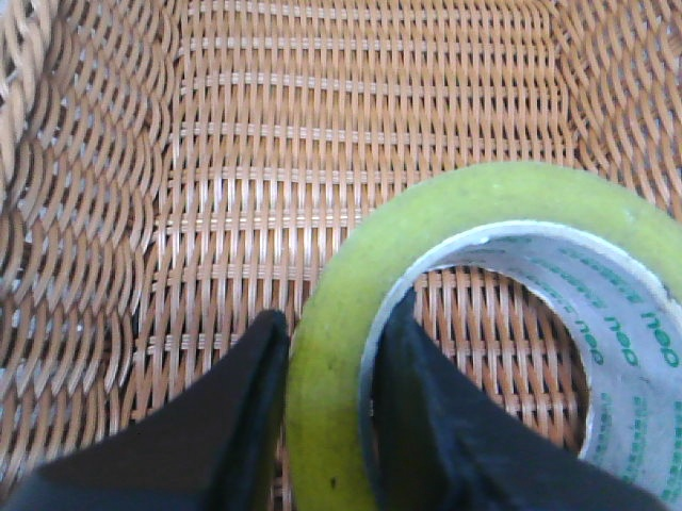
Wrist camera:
[INFO] pixel (417, 73) depth from viewpoint: 231 millimeters
[INFO] less depth (pixel (283, 141) vs pixel (351, 465)): pixel (351, 465)
[INFO] pixel (544, 236) depth: 127 millimeters
[INFO] which nearer pixel (354, 240) or pixel (59, 471): pixel (59, 471)
[INFO] pixel (642, 406) depth from viewpoint: 139 millimeters
